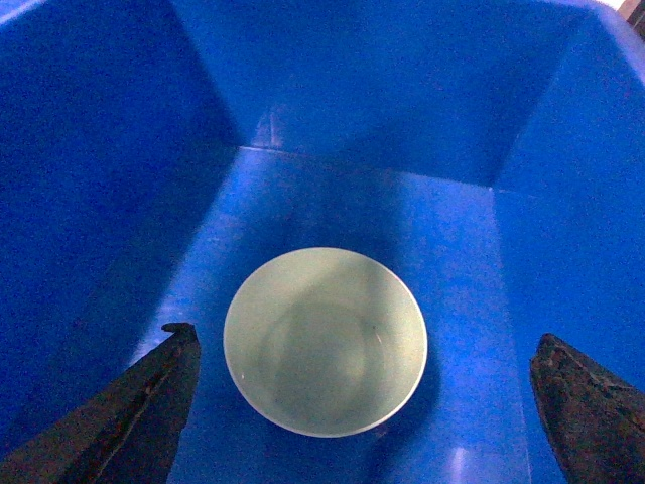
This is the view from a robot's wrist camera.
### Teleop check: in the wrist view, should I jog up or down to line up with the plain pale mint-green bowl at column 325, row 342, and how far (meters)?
Down 0.12m

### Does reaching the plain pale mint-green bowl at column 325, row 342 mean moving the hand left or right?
Left

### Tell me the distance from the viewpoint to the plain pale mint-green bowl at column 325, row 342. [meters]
Approx. 0.28m

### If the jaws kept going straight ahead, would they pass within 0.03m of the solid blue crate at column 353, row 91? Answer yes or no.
Yes

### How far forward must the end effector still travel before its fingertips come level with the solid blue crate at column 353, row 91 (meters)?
Approx. 0.30m

